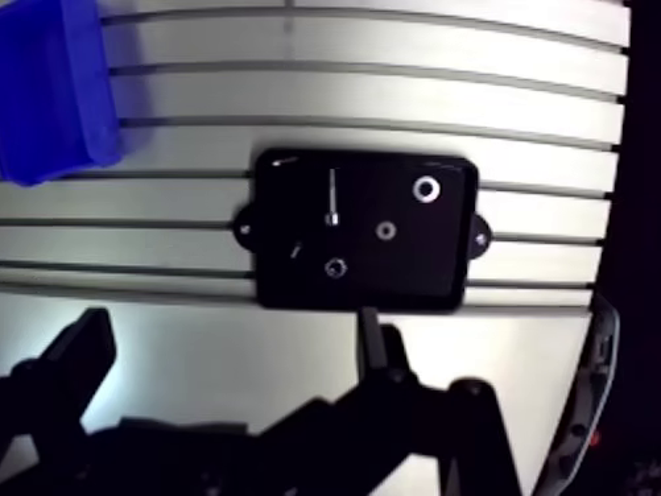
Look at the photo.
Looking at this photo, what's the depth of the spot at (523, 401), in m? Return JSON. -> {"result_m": 0.526}
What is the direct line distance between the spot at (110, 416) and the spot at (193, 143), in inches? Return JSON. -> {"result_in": 13.5}
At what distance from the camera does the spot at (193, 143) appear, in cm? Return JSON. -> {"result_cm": 44.8}
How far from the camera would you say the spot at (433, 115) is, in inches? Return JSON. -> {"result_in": 17.2}
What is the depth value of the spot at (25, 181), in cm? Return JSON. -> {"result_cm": 40.8}
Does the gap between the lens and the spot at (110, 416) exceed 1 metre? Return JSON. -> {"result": false}
